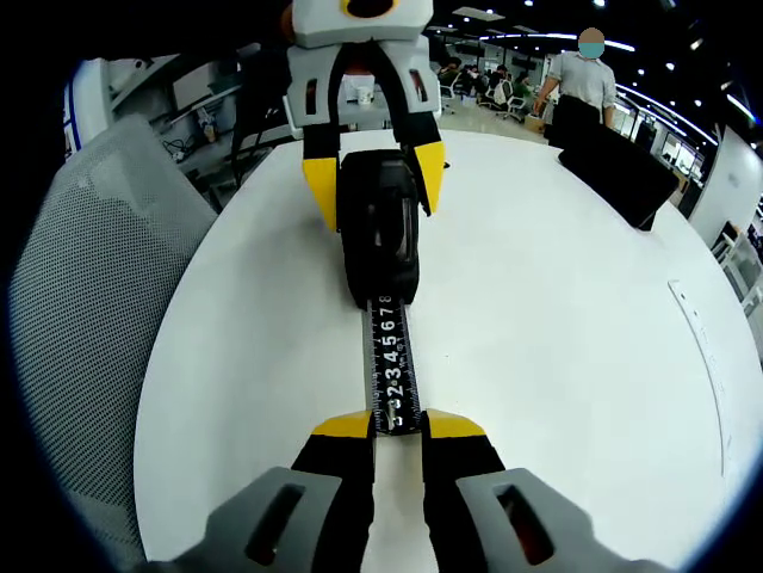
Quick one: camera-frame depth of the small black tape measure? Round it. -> about 12 cm
